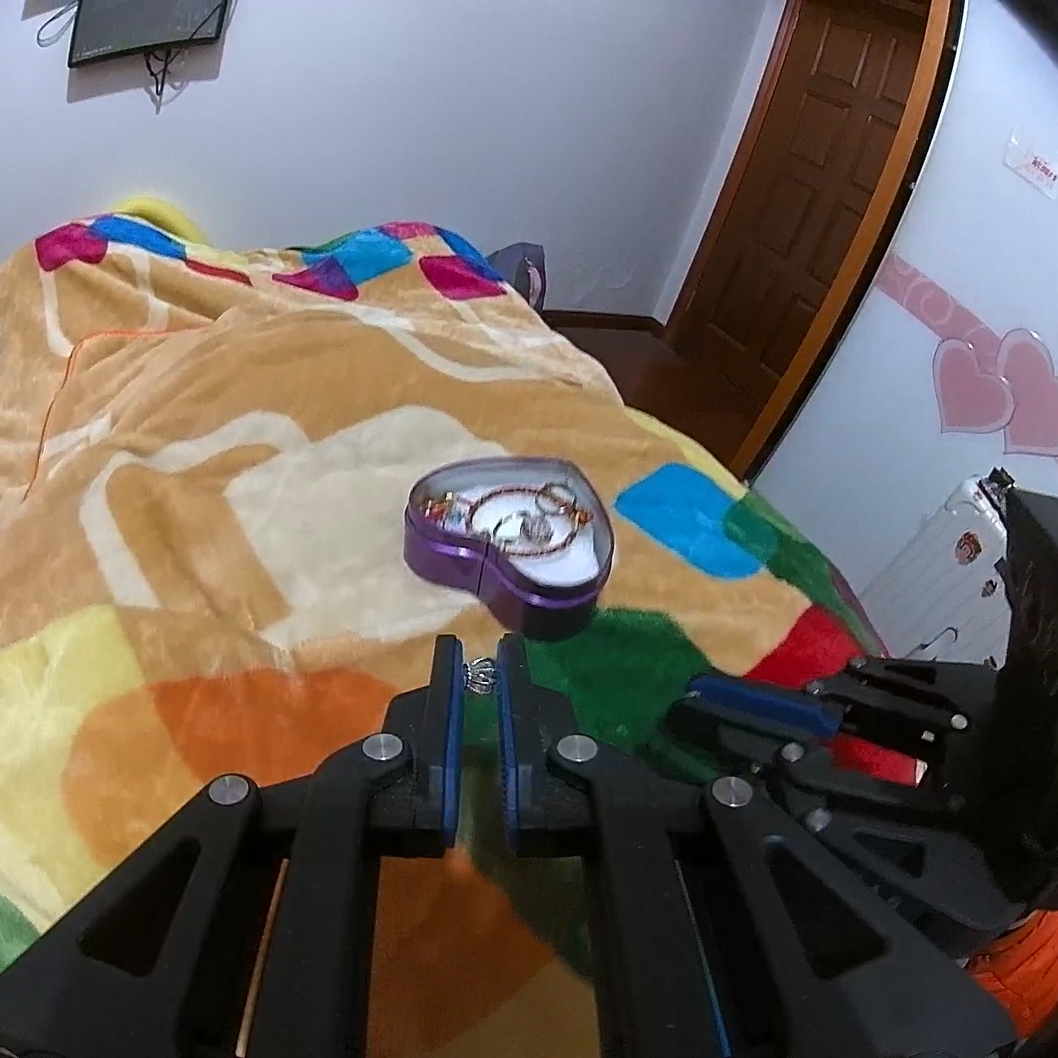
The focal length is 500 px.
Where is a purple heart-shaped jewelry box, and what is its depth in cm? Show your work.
Location: (515, 531)
Edge pixels: (404, 544), (613, 550)
Apparent size = √((613 - 404)² + (550 - 544)²) = 209 px
Physical size ≈ 9.6 cm
Depth = focal length · physical size / apparent size = 500 · 9.6 / 209 = 23.0 cm
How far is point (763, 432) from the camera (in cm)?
114.6
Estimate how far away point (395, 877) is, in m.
0.12
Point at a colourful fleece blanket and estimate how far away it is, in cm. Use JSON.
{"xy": [190, 442], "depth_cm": 25.3}
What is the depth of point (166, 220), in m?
0.92
